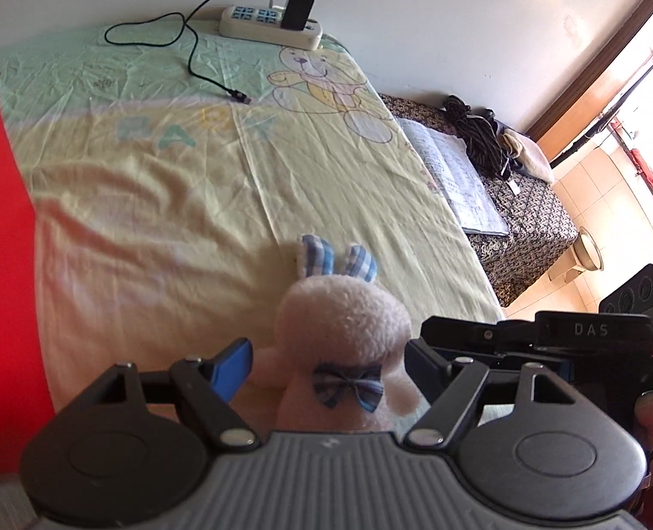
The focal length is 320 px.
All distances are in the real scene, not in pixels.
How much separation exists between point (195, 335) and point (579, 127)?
1513mm

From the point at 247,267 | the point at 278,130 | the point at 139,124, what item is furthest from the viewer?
the point at 278,130

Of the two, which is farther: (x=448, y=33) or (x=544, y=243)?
(x=544, y=243)

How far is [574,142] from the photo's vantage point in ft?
3.420

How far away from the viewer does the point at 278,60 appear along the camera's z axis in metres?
0.390

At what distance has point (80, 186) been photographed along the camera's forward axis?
0.198 m

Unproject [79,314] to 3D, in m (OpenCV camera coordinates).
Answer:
(-0.160, 0.032, 0.160)

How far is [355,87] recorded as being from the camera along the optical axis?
415 mm

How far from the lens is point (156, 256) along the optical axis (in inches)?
7.87

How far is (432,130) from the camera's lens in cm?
66.5

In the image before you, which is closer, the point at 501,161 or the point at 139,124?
the point at 139,124

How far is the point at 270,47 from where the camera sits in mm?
403

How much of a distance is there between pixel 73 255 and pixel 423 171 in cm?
36.8

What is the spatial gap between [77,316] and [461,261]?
13.32 inches

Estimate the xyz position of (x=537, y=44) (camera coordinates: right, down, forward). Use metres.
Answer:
(0.603, -0.641, 0.602)

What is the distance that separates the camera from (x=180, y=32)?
1.142 feet

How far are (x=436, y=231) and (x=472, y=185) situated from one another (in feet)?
1.256

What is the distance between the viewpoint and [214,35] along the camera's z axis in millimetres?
377

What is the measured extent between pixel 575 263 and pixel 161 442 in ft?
7.270

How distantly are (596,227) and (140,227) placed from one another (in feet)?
8.341

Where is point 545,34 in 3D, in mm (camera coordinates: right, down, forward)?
(621, -663, 567)

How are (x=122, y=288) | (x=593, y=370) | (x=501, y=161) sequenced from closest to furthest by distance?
(x=593, y=370) → (x=122, y=288) → (x=501, y=161)
